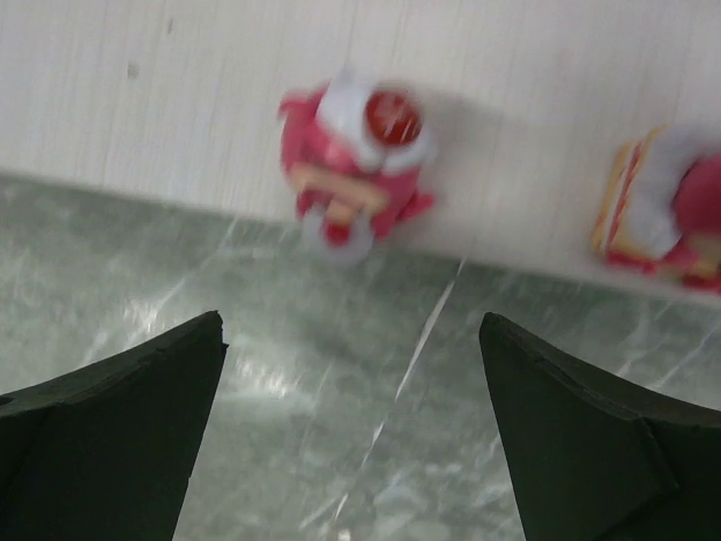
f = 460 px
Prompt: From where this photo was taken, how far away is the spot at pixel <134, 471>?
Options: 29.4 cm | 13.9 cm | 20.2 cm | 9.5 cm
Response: 9.5 cm

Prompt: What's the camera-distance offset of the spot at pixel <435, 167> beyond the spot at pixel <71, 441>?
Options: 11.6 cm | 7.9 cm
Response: 7.9 cm

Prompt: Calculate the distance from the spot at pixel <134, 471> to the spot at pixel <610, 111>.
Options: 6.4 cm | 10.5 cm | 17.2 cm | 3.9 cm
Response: 17.2 cm

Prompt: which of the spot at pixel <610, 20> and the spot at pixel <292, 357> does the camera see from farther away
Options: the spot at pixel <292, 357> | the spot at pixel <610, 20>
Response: the spot at pixel <292, 357>

